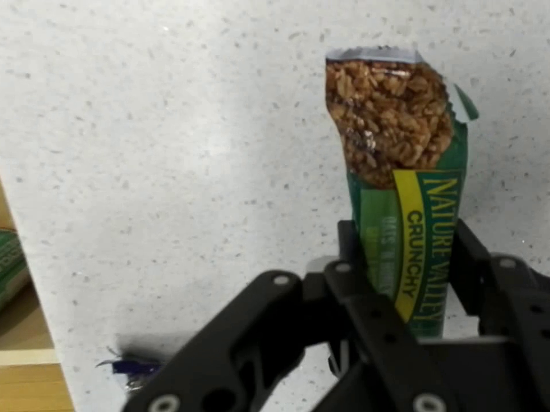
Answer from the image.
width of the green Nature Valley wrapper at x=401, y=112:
0.039 m.
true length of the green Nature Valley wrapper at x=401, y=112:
0.088 m.
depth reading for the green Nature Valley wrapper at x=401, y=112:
0.133 m.
